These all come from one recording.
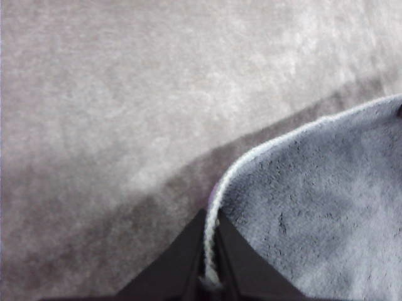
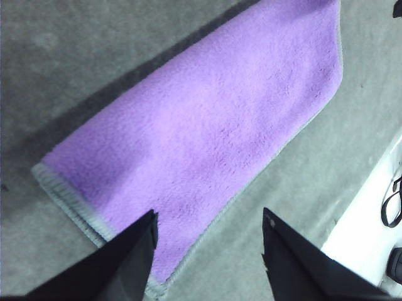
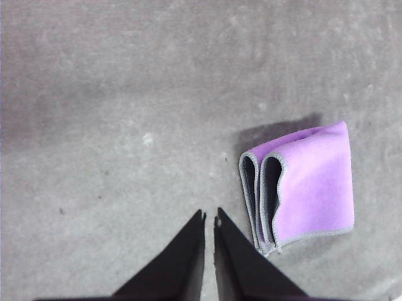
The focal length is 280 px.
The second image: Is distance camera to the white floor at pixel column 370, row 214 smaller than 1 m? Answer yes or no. yes
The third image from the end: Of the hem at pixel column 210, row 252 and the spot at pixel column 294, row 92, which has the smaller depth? Weighing the hem at pixel column 210, row 252 against the spot at pixel column 294, row 92 for camera distance, the nearer is the hem at pixel column 210, row 252.
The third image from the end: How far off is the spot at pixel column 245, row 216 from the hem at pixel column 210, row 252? The distance from the hem at pixel column 210, row 252 to the spot at pixel column 245, row 216 is 0.047 m.
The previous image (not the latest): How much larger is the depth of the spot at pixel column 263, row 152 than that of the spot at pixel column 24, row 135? The distance from the camera to the spot at pixel column 263, row 152 exceeds that to the spot at pixel column 24, row 135 by 0.091 m.
